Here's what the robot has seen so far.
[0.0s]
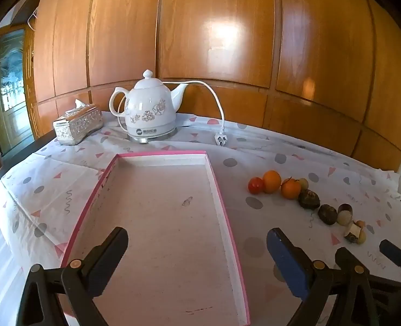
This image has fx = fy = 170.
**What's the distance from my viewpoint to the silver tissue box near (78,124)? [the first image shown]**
Estimated at 16.6 inches.

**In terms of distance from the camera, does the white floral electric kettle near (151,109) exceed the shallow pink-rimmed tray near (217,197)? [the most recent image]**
yes

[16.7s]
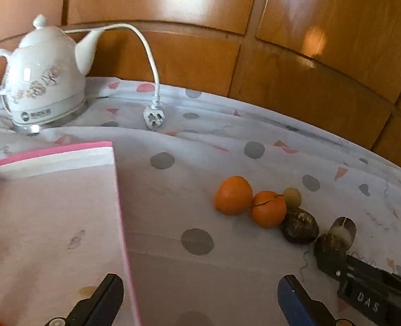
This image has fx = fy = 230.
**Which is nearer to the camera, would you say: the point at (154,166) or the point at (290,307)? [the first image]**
The point at (290,307), I think.

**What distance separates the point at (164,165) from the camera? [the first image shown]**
The depth is 12.7 inches.

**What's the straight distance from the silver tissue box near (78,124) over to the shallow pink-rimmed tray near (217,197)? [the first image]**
About 19.5 inches.

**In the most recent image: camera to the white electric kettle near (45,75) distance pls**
Maybe 10.7 inches.

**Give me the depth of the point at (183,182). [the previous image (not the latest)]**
I'd say 11.1 inches.

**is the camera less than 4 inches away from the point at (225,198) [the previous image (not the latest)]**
no

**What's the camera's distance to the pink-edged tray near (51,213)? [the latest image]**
Approximately 7.3 inches.

